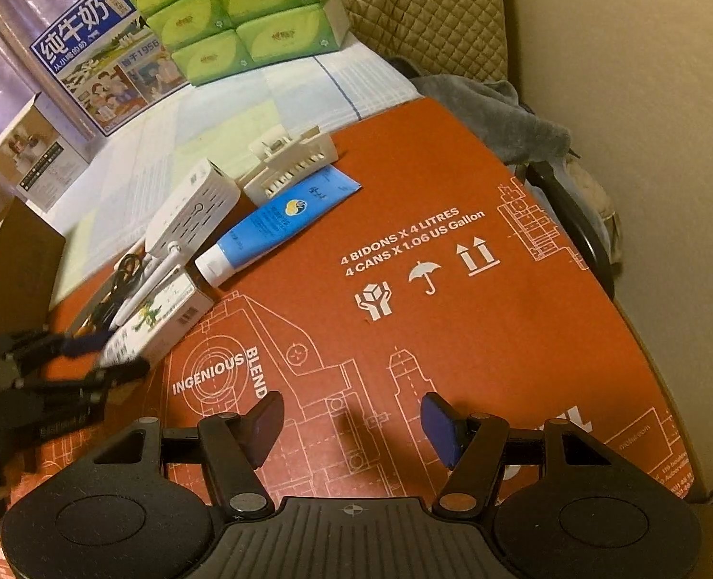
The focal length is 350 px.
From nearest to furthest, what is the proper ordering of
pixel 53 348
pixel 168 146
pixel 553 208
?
1. pixel 53 348
2. pixel 553 208
3. pixel 168 146

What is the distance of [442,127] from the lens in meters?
0.300

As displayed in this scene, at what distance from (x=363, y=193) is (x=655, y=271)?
736 mm

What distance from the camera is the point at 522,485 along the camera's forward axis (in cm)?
14.9

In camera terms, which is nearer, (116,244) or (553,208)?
(553,208)

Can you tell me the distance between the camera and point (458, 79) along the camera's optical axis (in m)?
0.558

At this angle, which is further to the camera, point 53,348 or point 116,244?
point 116,244

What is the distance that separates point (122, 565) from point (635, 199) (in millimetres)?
873

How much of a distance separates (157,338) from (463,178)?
0.271m

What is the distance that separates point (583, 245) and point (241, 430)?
0.899 feet

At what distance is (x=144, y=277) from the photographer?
27.1 centimetres

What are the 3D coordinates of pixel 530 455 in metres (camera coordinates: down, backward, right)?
(0.043, -0.079, 0.046)

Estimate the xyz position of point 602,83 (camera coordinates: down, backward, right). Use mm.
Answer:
(-429, -508, 496)

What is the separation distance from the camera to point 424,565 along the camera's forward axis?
0.133 feet

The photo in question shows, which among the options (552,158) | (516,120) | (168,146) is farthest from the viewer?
(552,158)

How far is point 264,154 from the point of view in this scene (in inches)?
10.93

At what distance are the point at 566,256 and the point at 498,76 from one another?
72.4 cm

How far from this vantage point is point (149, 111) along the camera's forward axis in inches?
20.38

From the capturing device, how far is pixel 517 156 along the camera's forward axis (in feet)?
1.949

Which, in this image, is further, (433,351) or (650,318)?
(650,318)

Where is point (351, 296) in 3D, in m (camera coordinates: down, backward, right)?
(0.005, -0.241, -0.003)

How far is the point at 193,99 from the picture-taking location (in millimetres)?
475

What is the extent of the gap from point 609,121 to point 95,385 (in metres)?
0.896
